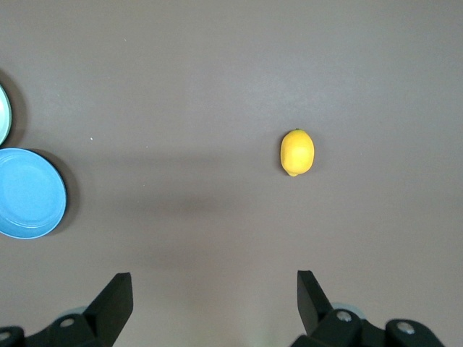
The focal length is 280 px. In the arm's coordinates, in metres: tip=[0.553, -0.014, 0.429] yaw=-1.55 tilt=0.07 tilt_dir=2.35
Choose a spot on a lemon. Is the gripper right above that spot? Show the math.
Lemon: at (298, 150)
Where the gripper would land: (236, 169)
Gap right in the picture ≈ 0.115 m
Gap up in the picture ≈ 0.045 m
Picture right, in the arm's axes = (cos(yaw), sin(yaw)) = (cos(-1.55), sin(-1.55)) = (0.021, -1.000)
Picture up, in the arm's axes = (-sin(yaw), cos(yaw)) = (1.000, 0.021)
Move = gap right × picture right + gap up × picture up = 0.115 × (0.021, -1.000) + 0.045 × (1.000, 0.021) = (0.047, -0.114) m
Goal = tip + move = (0.553, -0.014) + (0.047, -0.114) = (0.600, -0.128) m
Length of the move = √(0.047² + (-0.114)²) = 0.123 m
Lined up (within 0.02 m)? 0.123 ≥ 0.02, so no
